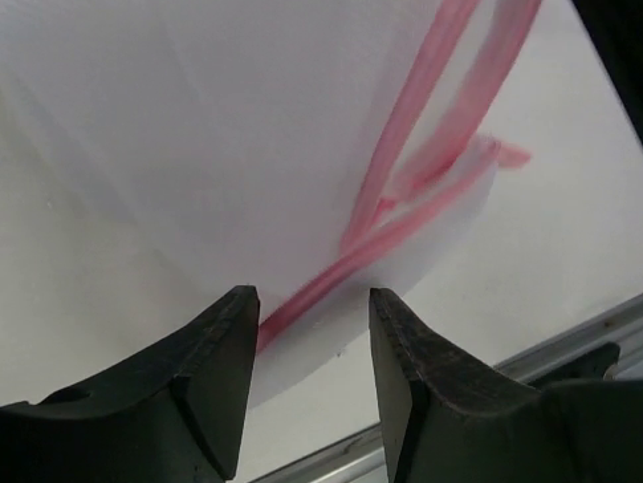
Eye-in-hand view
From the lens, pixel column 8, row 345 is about 8.3in away.
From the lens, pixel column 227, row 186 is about 9.6in away.
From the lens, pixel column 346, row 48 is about 9.8in away.
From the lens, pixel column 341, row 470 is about 14.1in away.
